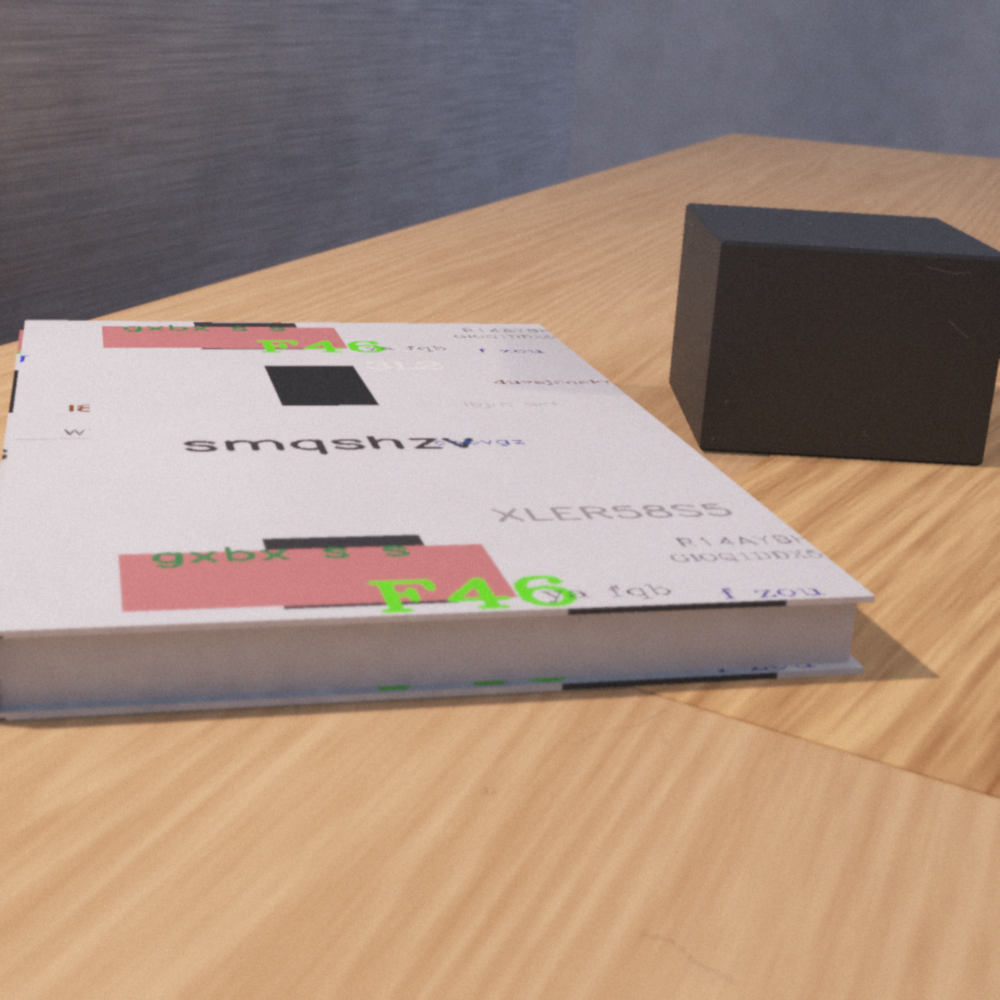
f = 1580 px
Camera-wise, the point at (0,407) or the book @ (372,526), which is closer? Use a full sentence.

Looking at the point at (0,407) and the book @ (372,526), the camera sits closer to the book @ (372,526).

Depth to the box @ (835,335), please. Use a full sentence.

The camera sees the box @ (835,335) at a depth of 32.6 cm.

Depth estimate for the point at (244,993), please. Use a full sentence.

Seen from the camera, the point at (244,993) lies at a depth of 15.0 cm.

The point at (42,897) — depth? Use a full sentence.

Measured from the camera, the point at (42,897) is 16.3 cm away.

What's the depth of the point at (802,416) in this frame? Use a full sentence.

The point at (802,416) lies at roughly 33.1 cm from the camera.

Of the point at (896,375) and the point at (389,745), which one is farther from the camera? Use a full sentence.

Comparing the point at (389,745) with the point at (896,375), the object at greater depth is the point at (896,375).

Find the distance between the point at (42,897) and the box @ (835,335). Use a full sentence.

The direct distance between the point at (42,897) and the box @ (835,335) works out to 21.3 cm.

